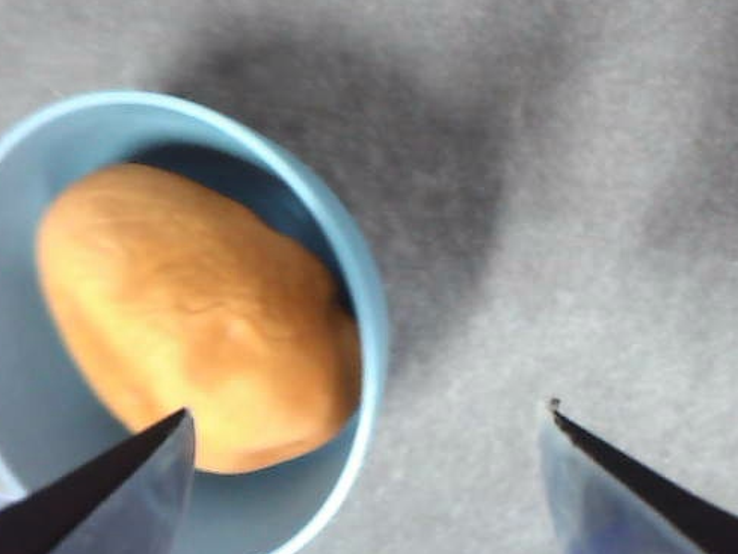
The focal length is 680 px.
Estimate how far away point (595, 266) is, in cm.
17.9
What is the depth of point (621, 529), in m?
0.101
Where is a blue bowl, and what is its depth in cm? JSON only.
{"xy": [36, 420], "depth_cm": 19.5}
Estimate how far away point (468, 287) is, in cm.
19.2
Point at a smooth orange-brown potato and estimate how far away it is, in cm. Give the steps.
Position in the image: (184, 304)
Edge pixels: (43, 220), (343, 423)
Apparent size = sqrt((343 - 43)^2 + (423 - 220)^2) = 362 px
Physical size ≈ 9.1 cm
Depth = focal length * physical size / apparent size = 680 * 9.1 / 362 = 17.1 cm
